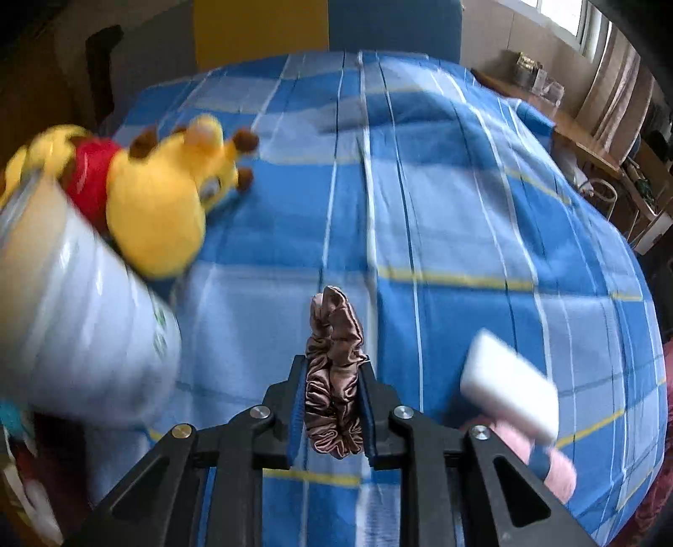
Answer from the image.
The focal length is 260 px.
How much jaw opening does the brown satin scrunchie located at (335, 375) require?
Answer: ~2.2 cm.
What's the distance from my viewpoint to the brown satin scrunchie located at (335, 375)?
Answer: ~10.5 cm.
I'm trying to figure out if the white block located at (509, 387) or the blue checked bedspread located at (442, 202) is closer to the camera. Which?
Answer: The white block.
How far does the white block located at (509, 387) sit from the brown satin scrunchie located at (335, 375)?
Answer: ~12.1 cm.
